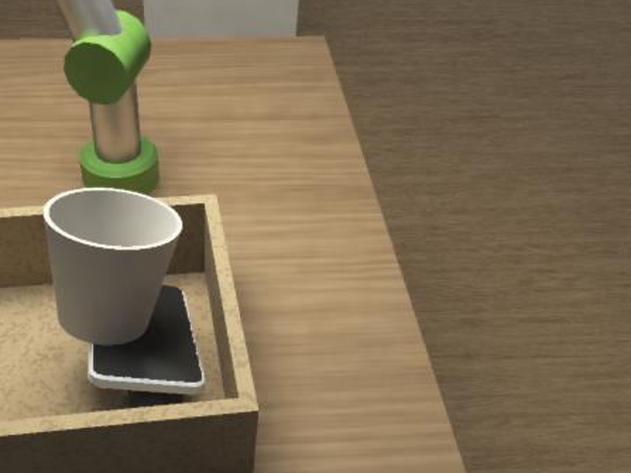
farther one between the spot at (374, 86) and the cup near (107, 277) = The spot at (374, 86)
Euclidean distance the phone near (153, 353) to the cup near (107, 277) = 0.065 metres
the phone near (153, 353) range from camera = 0.453 metres
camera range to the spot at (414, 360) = 0.546 metres
